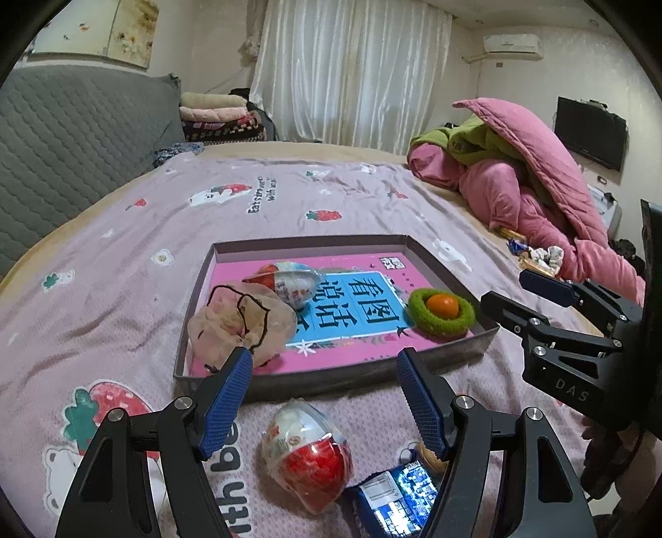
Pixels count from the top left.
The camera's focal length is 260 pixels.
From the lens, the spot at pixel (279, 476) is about 11.1cm away.
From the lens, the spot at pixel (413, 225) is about 51.7cm away.
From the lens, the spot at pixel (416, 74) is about 209.8cm away.
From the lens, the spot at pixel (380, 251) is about 39.6cm away.
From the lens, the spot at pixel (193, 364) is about 19.5cm away.
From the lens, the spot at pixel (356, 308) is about 28.3cm away.
